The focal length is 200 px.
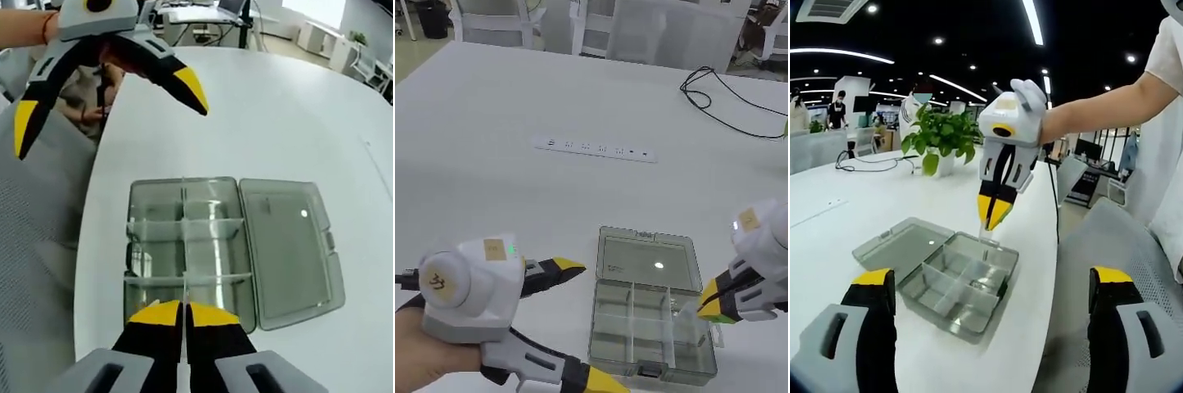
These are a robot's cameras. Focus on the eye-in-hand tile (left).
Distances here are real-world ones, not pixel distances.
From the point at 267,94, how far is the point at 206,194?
0.324 m

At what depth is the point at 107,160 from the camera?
0.951ft

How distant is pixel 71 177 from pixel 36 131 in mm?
151

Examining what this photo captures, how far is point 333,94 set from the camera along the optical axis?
0.474 metres

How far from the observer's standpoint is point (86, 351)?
0.500 ft

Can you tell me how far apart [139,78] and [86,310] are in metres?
0.496

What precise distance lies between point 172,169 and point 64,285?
21.6cm

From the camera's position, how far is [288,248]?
0.203 metres

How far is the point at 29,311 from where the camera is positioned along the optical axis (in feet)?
0.462

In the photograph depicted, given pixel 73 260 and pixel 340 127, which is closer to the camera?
pixel 73 260

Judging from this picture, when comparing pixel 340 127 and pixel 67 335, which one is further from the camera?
pixel 340 127

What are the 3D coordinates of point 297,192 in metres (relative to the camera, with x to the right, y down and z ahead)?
(0.128, -0.007, 0.238)

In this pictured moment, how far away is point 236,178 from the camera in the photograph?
0.278 metres

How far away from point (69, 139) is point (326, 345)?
1.484 feet

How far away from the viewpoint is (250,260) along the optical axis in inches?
7.00

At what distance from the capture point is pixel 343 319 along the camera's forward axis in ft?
0.579

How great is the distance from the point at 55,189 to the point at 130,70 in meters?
0.184

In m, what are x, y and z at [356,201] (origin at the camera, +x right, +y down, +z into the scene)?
(0.274, 0.003, 0.269)

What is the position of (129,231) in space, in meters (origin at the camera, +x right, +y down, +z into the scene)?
(-0.064, 0.033, 0.185)

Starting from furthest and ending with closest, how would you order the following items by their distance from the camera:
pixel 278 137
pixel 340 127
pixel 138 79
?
pixel 138 79 > pixel 340 127 > pixel 278 137

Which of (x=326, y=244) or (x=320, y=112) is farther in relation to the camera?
(x=320, y=112)

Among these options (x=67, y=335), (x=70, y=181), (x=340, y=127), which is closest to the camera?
(x=67, y=335)

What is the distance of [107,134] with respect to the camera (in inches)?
12.69
